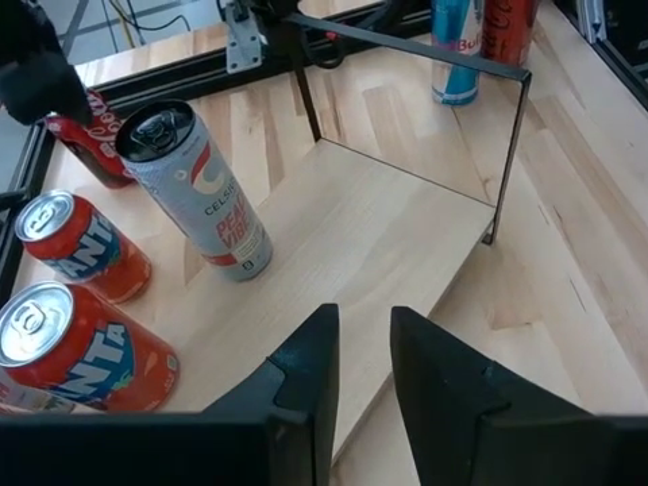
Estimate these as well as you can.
Input: Which half of the photo would a careless crop have to discard to lose the blue-tab can at [451, 24], right or left?
Output: right
Input: Seen from the camera, does reaching the blue-tab can at [451, 24] from its right put the hand between the red can at [70, 236] and the blue-tab can at [451, 24]?
Output: no
Input: From the camera's view, if the gripper moved a little rightward, would the space between it and the tall can at [166, 147] get smaller or larger?
Output: larger
Input: If a horizontal line swept up the image from its bottom edge, which would it touch first, the blue-tab can at [451, 24] or the red can at [70, 236]?
Output: the red can
